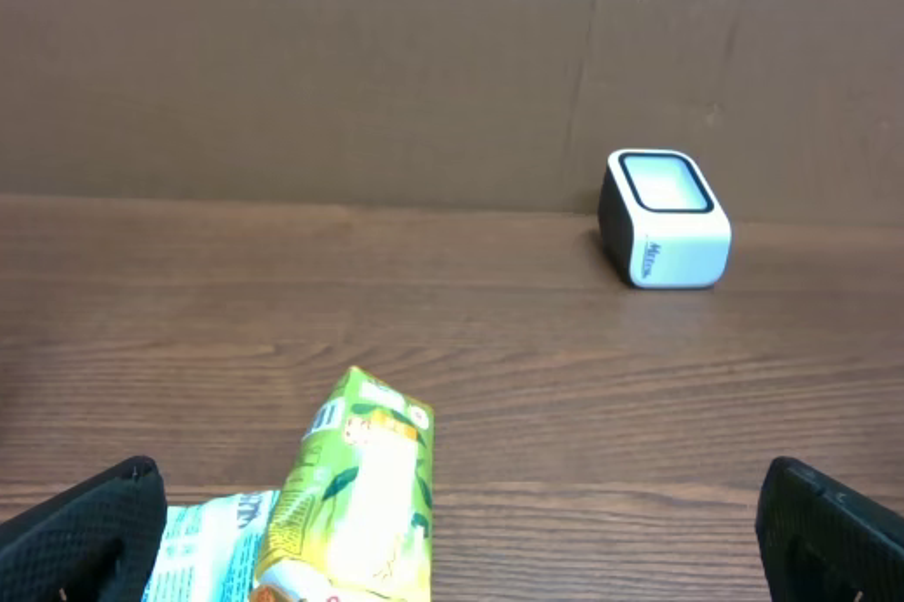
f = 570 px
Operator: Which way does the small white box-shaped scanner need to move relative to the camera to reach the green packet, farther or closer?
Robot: Closer
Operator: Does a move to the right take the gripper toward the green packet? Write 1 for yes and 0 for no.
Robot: 0
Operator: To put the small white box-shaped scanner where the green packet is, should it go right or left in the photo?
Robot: Left
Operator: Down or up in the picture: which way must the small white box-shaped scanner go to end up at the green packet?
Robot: Down
